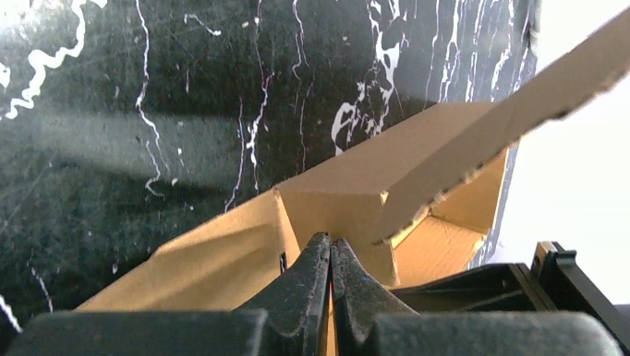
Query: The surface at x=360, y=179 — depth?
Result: 16.1cm
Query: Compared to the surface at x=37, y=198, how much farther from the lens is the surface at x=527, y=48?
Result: 42.1cm
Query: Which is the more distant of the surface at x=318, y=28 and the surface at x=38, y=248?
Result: The surface at x=318, y=28
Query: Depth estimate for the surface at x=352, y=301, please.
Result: 8.4cm
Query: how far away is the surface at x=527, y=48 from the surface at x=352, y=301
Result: 54.5cm
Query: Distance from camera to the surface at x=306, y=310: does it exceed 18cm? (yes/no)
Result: No
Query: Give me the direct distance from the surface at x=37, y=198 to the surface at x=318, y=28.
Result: 11.5cm
